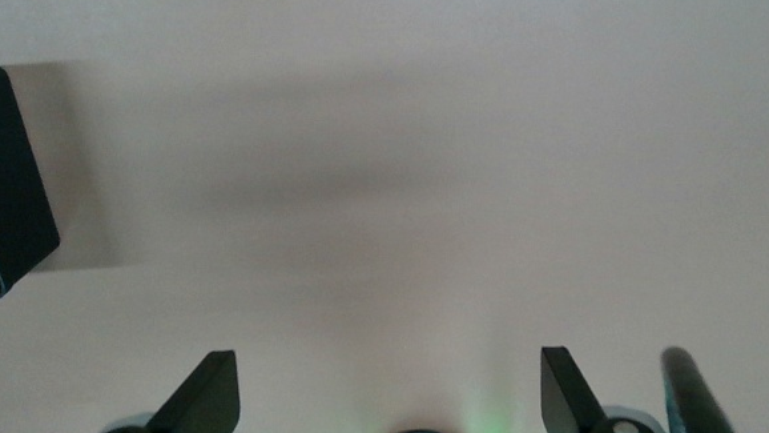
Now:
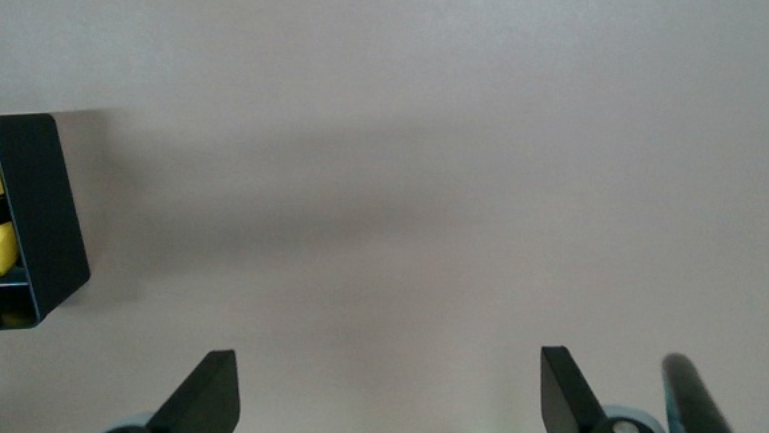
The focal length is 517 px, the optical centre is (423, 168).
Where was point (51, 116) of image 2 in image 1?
[3, 70]
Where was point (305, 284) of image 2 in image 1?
[290, 248]
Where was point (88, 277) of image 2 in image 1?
[57, 244]
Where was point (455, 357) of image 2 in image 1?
[447, 321]
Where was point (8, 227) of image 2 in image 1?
out of view
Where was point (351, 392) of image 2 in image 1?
[341, 356]
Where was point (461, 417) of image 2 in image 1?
[452, 379]
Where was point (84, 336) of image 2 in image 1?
[58, 304]
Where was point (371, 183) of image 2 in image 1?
[359, 142]
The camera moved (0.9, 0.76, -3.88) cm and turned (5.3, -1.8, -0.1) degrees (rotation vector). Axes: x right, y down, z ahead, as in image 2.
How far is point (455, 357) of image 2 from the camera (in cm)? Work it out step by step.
Match in image 1: (447, 321)
Lens distortion: small
Without the rotation = (447, 321) rotated by (-5.3, 1.8, 0.1) degrees = (464, 375)
Parallax in y = 375 − 357 = 18 px
Pixels from centre = 375 − 168 = 207 px
Depth = (focal length × move down − pixels from centre × move ahead) / parallax = (517 × 0.76 − 207 × (-3.88)) / 18 = (392.92 − (-803.16)) / 18 = 1196.08 / 18 = 66.4 cm
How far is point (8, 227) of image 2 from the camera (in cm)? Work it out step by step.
Match in image 1: out of view, so can't triangulate
Depth ≈ 59.4 cm
